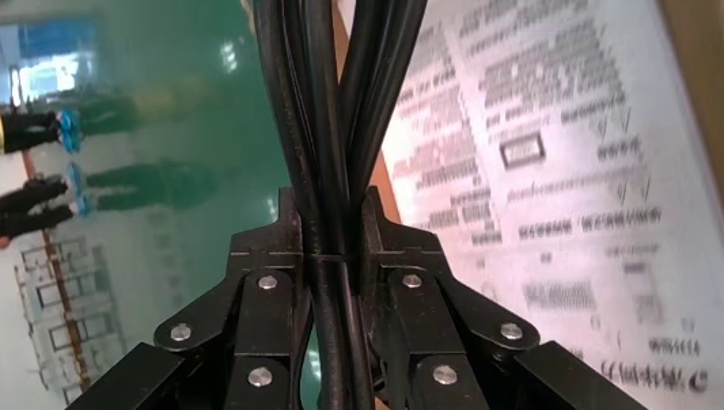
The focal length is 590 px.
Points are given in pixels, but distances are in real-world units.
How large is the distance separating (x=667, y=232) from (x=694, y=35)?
0.06 m

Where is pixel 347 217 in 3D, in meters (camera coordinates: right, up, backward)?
(-0.004, -0.003, -0.152)

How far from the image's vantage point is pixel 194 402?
10.4 cm

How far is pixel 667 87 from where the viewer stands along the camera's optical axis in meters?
0.19

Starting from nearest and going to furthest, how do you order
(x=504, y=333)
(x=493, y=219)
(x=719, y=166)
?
(x=504, y=333) < (x=719, y=166) < (x=493, y=219)

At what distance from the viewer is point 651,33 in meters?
0.19

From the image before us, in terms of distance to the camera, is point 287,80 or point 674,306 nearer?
point 287,80

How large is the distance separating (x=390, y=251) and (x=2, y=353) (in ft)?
16.43

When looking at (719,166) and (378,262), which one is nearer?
(378,262)

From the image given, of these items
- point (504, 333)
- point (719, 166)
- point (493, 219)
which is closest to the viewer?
point (504, 333)

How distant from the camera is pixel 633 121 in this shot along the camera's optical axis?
20.4 cm

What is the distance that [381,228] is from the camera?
0.488ft

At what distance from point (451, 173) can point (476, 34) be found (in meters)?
0.06

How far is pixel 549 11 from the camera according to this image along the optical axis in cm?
21.8

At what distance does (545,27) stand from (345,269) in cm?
12.8

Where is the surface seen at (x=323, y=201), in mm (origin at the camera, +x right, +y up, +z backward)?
(-10, 1, -150)

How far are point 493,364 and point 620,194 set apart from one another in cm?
12.7

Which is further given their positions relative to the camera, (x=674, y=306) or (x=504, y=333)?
(x=674, y=306)

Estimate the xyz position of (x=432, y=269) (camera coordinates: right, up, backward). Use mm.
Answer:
(15, -14, -133)

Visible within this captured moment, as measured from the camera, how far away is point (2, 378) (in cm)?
419.0

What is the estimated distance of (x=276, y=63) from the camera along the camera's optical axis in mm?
142

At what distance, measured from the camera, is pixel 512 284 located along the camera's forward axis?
10.28 inches

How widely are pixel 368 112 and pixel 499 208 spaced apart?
4.74 inches
